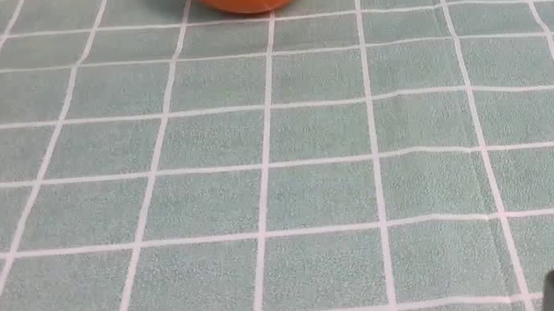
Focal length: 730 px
Which one is more distant from the lens: the surface at (327, 233) or the surface at (296, 65)? Format: JSON

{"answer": "surface at (296, 65)"}

What distance is the surface at (473, 63) from the camera at? Use millimeters. Format: JSON

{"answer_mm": 359}

Give me the depth of the surface at (363, 255). Use millimeters. Format: JSON

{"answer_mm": 278}

I'd like the distance from the camera to the surface at (479, 198). Use millimeters. Format: JSON

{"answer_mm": 291}

Estimate the distance that separates the surface at (10, 212) and the surface at (429, 303). Use millimeters. Format: JSON

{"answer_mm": 177}

What is the distance between the camera and the surface at (429, 303)? Use millimeters. Format: JSON

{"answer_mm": 258}

If you stretched a string from the surface at (479, 198) straight to the surface at (296, 65), how long would it be? Use millimeters. Format: JSON

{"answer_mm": 127}

